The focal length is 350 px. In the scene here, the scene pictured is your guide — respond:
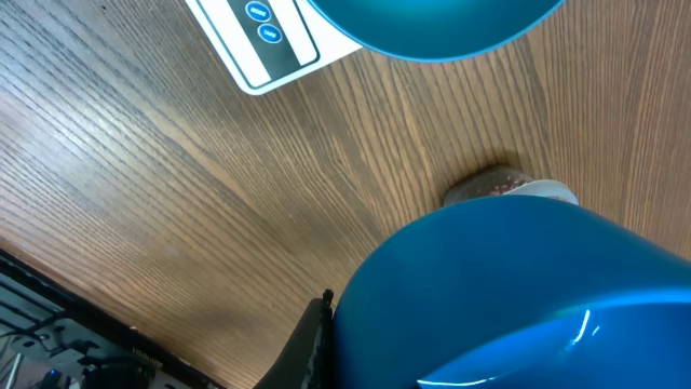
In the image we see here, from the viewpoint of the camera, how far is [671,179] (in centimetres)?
41.4

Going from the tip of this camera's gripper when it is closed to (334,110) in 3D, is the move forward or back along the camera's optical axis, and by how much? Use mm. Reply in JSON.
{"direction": "forward", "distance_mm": 194}

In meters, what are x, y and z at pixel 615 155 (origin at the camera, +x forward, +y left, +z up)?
(0.375, -0.291, 0.043)

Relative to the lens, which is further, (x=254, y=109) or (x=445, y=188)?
(x=445, y=188)

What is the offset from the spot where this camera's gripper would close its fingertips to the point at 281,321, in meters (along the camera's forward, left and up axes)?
(0.334, 0.080, -0.121)

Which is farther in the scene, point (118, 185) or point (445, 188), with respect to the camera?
point (445, 188)

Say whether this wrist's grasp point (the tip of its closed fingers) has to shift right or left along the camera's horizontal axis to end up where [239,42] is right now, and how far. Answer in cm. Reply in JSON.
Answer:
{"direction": "left", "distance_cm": 7.1}

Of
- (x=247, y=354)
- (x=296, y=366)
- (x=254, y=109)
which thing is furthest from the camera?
(x=247, y=354)

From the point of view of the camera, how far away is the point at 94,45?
0.763 ft

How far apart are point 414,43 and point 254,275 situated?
11.32 inches

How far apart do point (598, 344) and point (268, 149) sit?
25.6 cm

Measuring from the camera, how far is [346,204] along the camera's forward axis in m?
0.346

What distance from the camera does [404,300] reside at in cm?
7.1

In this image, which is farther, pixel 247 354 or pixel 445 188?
pixel 247 354

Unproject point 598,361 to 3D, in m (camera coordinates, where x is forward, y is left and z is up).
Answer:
(0.099, -0.072, -0.047)

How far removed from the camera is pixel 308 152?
307mm

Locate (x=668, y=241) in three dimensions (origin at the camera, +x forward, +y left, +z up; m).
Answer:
(0.487, -0.451, -0.065)

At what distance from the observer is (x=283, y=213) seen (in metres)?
0.339

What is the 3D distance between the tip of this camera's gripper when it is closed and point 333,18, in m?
0.131

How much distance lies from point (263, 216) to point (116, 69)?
16.5cm

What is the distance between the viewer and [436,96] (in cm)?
29.8

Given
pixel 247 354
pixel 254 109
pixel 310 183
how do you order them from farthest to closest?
pixel 247 354
pixel 310 183
pixel 254 109

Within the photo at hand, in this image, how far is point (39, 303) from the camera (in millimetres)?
320

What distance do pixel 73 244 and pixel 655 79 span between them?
56.3cm

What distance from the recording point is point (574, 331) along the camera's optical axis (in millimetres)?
101

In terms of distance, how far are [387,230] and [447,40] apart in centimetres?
22.5

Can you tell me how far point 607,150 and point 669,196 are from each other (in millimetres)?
146
